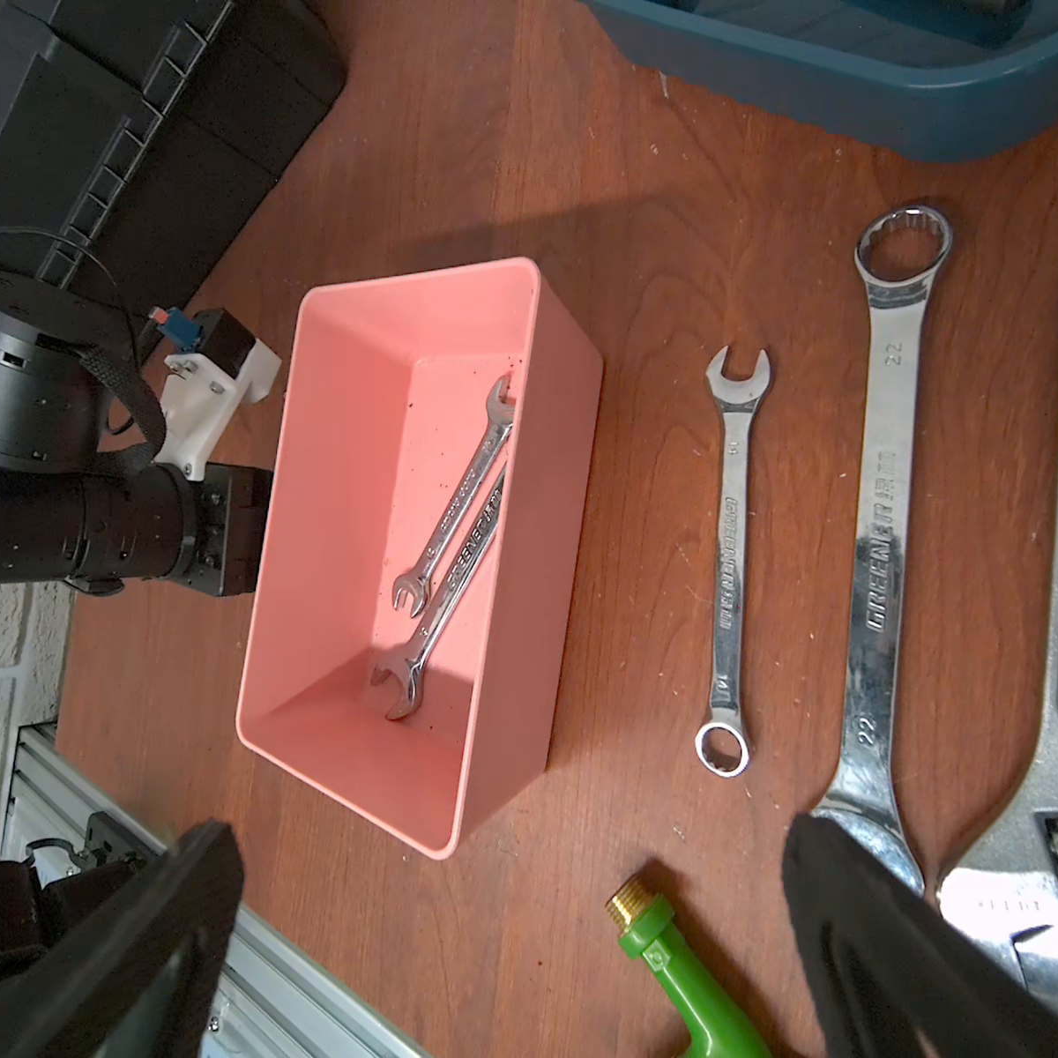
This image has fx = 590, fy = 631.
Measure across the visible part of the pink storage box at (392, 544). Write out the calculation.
Physical size ≈ 16.7 cm
Edges: (267, 525), (573, 572)
Apparent size = √((573 − 267)² + (572 − 525)²) = 310 px
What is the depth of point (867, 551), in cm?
23.4
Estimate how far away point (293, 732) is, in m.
0.325
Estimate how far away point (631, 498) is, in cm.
29.8
